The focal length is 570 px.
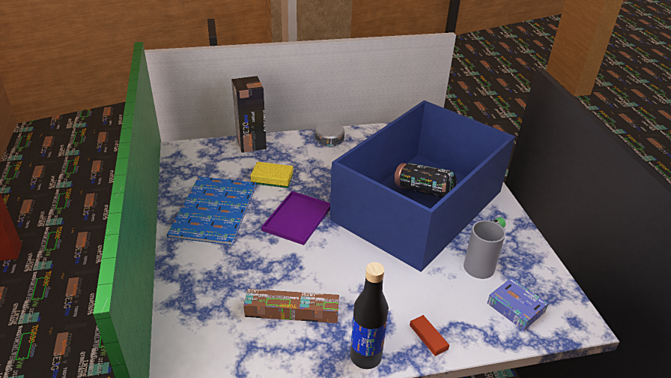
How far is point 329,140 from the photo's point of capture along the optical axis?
1.60 meters

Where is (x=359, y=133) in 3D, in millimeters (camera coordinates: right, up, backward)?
(70, 164, -1679)

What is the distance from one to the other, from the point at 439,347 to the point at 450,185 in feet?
1.35

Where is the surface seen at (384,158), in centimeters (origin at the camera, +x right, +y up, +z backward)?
(12.4, 7.7, -144.2)

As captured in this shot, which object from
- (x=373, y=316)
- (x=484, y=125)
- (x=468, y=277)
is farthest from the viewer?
(x=484, y=125)

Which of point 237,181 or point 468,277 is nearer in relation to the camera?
point 468,277

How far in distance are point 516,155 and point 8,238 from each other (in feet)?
6.68

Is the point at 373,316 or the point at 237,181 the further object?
the point at 237,181

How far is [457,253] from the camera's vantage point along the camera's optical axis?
129.1cm

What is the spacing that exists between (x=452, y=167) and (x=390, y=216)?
38.6 cm

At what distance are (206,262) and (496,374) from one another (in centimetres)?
129.4

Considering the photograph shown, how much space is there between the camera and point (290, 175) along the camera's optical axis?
57.66 inches

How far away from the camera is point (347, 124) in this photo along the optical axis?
6.076ft

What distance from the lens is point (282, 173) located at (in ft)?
4.80

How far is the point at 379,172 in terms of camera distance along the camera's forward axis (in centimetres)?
145.1

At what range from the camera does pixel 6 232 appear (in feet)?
7.67

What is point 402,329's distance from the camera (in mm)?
1118

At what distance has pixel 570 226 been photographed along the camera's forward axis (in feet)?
5.41

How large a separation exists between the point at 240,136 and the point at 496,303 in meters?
0.80

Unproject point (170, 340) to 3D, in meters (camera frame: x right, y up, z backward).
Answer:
(-0.313, -0.287, -1.079)

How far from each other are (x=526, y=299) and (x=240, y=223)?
0.66m

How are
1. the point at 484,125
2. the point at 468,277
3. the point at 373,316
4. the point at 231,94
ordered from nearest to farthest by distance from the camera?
1. the point at 373,316
2. the point at 468,277
3. the point at 484,125
4. the point at 231,94
